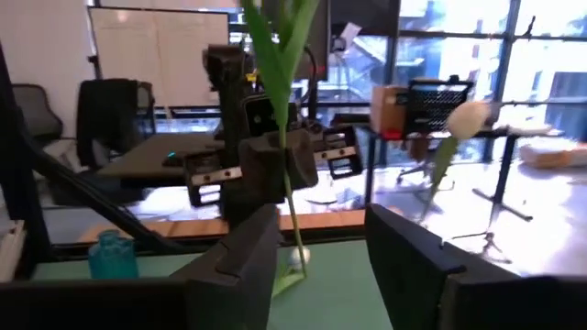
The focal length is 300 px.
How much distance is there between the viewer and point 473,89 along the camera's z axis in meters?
2.12

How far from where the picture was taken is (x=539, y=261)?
80.18 inches

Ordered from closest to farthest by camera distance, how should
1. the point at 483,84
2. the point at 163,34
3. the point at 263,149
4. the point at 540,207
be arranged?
the point at 263,149, the point at 163,34, the point at 540,207, the point at 483,84

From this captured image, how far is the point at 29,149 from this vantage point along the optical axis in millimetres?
474

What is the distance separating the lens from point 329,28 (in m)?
0.86

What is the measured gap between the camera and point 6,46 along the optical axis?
8.368 feet

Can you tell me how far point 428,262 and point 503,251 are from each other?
2621 mm

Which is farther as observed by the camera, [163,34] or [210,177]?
[163,34]

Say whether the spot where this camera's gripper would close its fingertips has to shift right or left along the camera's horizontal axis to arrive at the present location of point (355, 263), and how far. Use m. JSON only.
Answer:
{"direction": "right", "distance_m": 0.095}

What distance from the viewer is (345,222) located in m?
0.69

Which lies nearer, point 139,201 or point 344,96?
point 139,201

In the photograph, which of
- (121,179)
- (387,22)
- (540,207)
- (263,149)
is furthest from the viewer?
(387,22)

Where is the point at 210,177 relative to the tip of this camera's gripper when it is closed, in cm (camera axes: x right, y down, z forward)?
(-9.9, -0.6, 18.8)

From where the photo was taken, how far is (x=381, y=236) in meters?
0.09

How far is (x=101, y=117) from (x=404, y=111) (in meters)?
2.04

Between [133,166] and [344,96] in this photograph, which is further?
[344,96]

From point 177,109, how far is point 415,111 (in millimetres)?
2043

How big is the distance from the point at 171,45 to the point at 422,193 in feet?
9.35

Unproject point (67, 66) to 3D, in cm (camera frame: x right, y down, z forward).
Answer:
(-209.3, -88.7, 265.7)

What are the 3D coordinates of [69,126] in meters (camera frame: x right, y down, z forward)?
(-2.191, -0.368, 2.804)

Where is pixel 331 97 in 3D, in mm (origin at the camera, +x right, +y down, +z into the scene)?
(373, -775, 3442)

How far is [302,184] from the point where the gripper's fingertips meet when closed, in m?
0.16

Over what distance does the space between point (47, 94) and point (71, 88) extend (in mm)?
222

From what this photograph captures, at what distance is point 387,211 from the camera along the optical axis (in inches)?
3.85

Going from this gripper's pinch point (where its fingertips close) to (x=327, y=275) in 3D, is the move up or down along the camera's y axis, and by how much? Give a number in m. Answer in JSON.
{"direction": "down", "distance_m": 0.177}

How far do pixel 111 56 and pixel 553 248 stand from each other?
3841mm

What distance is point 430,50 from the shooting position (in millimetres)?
3511
